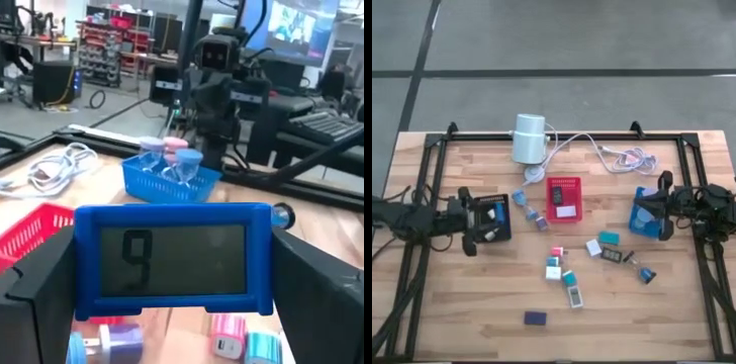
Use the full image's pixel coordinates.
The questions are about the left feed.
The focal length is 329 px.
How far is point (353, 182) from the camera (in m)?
0.887
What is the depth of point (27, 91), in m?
4.497
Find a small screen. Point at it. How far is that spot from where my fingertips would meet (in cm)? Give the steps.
Where the fingertips would meet: pixel (184, 242), depth ≈ 11.0 cm
Small screen: pixel (172, 260), depth ≈ 9.5 cm
Ahead = object depth - fingertip depth = 9.5 - 11.0 = -1.5 cm
Right of the fingertips ≈ -0.5 cm
Down from the fingertips ≈ 0.3 cm
Straight-line distance = √(ahead² + right² + down²) = √((-1.5)² + (-0.5)² + 0.3²) = 1.6 cm
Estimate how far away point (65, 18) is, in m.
4.711
